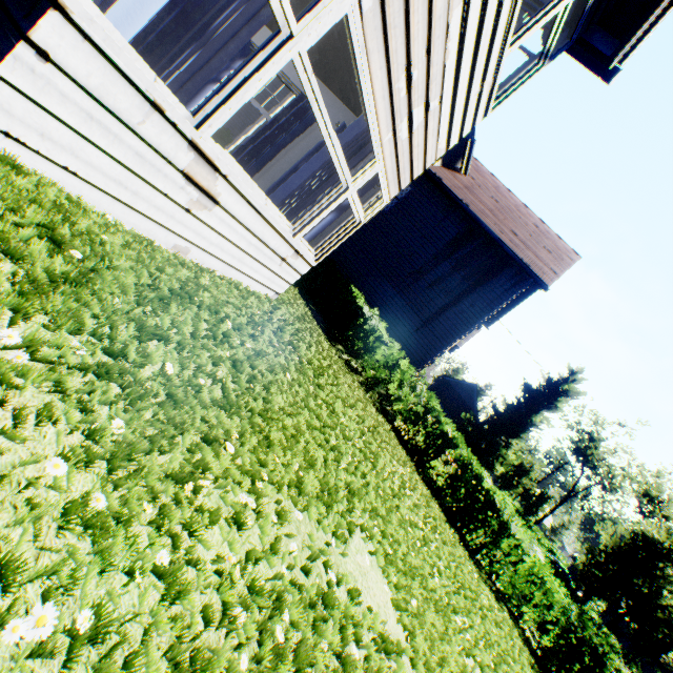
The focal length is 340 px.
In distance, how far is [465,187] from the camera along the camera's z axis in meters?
15.0

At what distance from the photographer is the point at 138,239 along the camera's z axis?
282 cm

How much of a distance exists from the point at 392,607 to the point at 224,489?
7.38 feet

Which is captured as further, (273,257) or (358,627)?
(273,257)

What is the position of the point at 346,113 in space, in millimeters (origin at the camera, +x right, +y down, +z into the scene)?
(183, -4086, 6152)

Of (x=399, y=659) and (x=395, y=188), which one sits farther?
(x=395, y=188)

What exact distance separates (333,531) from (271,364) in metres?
1.87

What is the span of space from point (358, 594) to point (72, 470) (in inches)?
95.1

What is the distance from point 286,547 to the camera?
7.65ft

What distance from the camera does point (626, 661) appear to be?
23672 mm

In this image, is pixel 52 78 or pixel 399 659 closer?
pixel 52 78

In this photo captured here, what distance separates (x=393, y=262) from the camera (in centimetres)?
1430

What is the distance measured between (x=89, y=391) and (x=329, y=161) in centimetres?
394

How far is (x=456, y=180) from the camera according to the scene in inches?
591

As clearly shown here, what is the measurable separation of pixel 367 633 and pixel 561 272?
1575 centimetres

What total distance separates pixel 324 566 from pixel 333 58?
21.4ft

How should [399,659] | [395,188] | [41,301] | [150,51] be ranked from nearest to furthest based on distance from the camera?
[41,301] → [150,51] → [399,659] → [395,188]

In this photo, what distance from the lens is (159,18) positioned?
2238 millimetres

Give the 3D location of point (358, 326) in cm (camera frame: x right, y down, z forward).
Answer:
(71, -33, 1107)

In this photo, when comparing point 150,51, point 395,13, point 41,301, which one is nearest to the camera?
point 41,301

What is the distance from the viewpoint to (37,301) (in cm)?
153

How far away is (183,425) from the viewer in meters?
2.02

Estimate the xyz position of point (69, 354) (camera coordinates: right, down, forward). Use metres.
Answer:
(-1.22, 0.08, 1.54)
